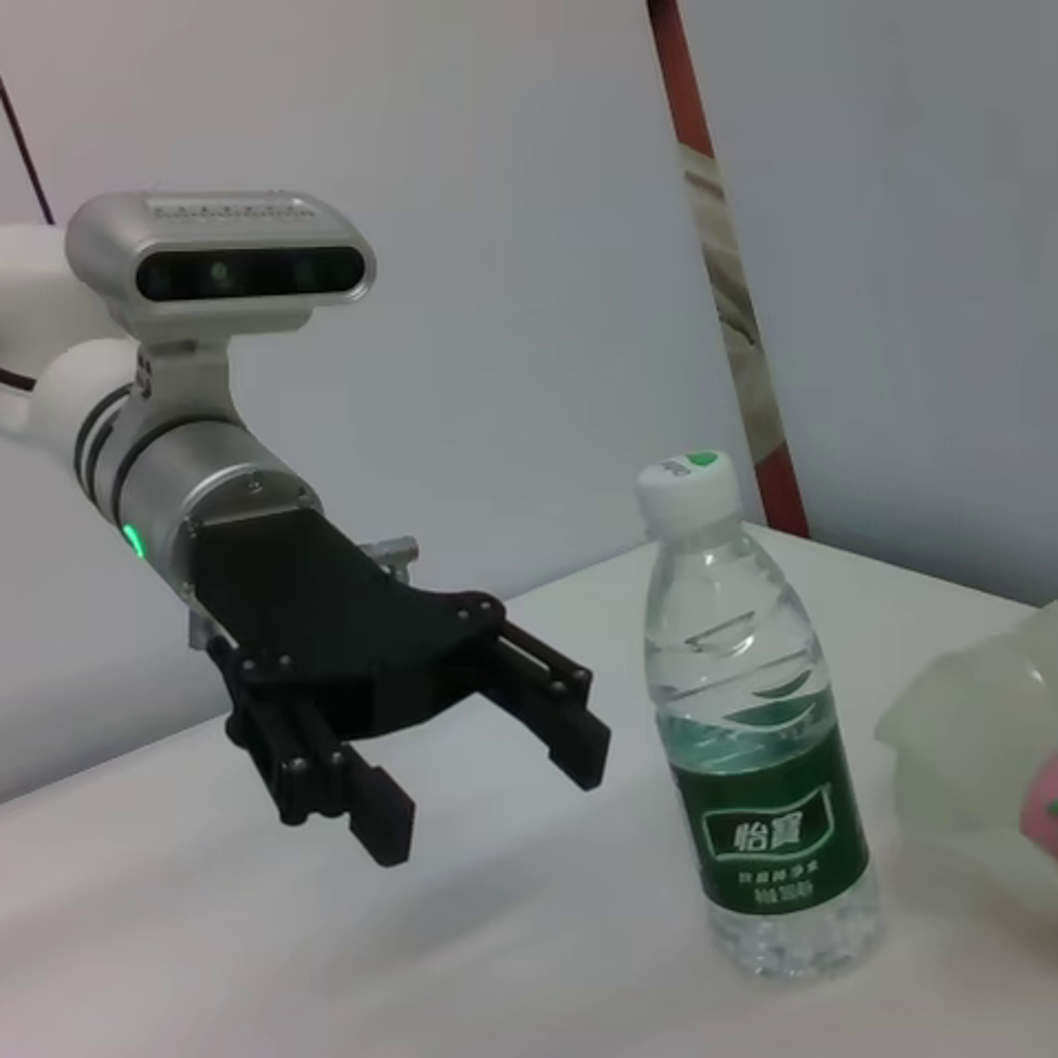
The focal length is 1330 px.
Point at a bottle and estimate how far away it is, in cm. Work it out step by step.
Location: (737, 673)
Edges: (687, 456), (805, 977)
Span in the image = sqrt((805 - 687)^2 + (977 - 456)^2) = 534 px
Physical span ≈ 18.0 cm
Distance = focal length * physical span / span in the image = 1330 * 18.0 / 534 = 44.8 cm
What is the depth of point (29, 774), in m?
0.834
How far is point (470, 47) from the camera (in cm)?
85.1
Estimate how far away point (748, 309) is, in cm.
95.6
